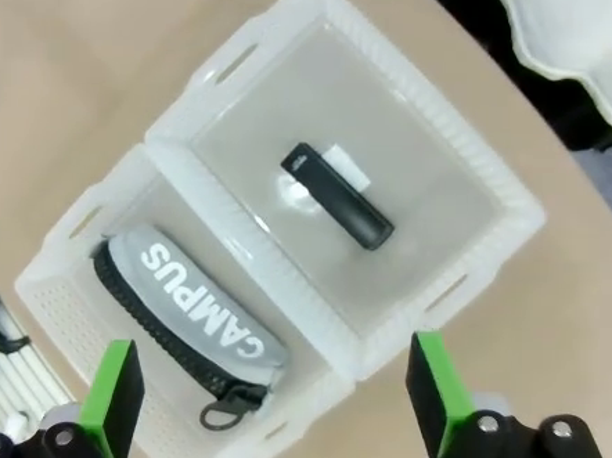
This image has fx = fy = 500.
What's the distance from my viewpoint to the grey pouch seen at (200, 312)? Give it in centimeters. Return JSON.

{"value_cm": 46.2}

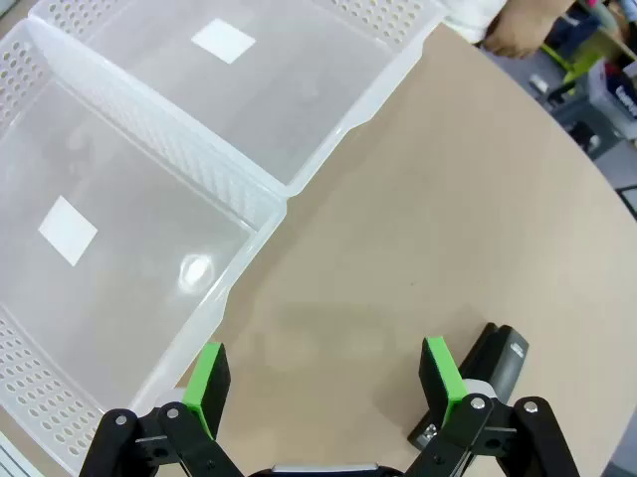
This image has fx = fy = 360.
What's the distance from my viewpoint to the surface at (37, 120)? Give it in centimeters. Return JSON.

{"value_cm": 23.4}

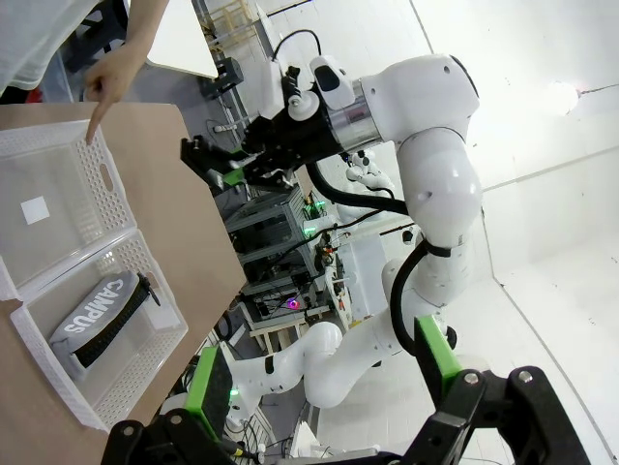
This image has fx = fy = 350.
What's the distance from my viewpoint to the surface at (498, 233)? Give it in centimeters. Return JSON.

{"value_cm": 397.9}

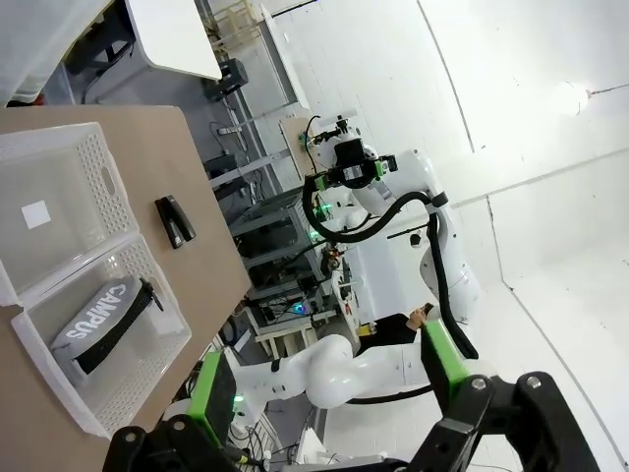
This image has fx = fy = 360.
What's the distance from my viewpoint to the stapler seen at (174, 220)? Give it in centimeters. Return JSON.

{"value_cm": 72.3}

